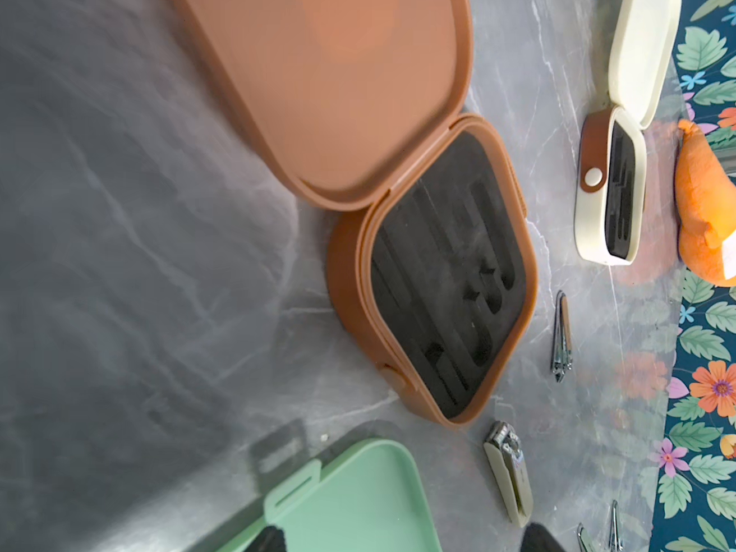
The approach depth from the fingertips to the silver clipper @ [561, 335] is about 0.187 m.
I need to move sideways to line up with the silver clipper @ [561, 335], and the move is 0.112 m right.
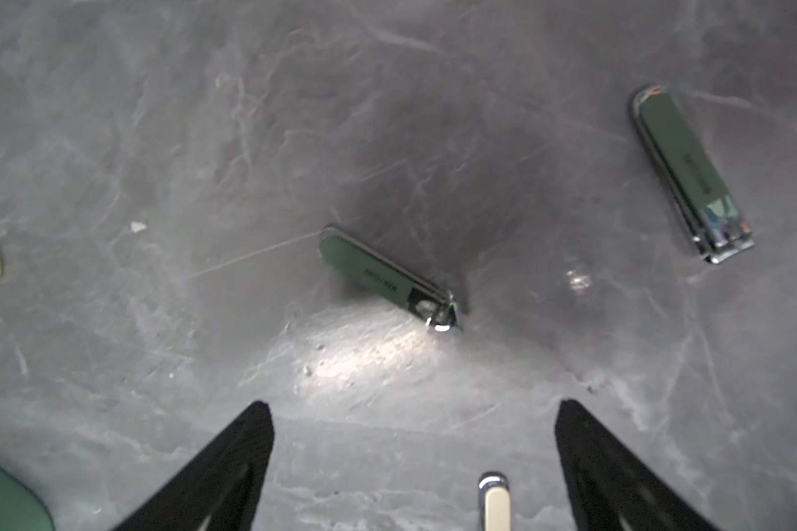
The approach depth from the fingertips to the beige clipper @ [494, 501] is about 0.015 m.
I need to move sideways to line up with the beige clipper @ [494, 501], and the move is 0.041 m right.
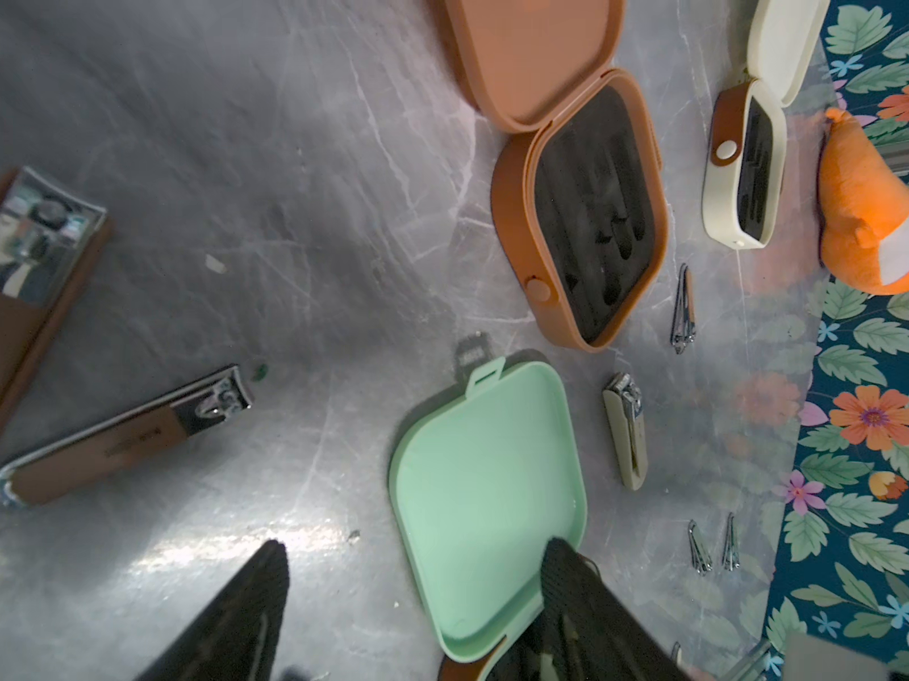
The approach depth from the fingertips to the brown clipper @ [125, 438] is about 0.013 m.
I need to move sideways to line up with the brown clipper @ [125, 438], and the move is 0.075 m left.
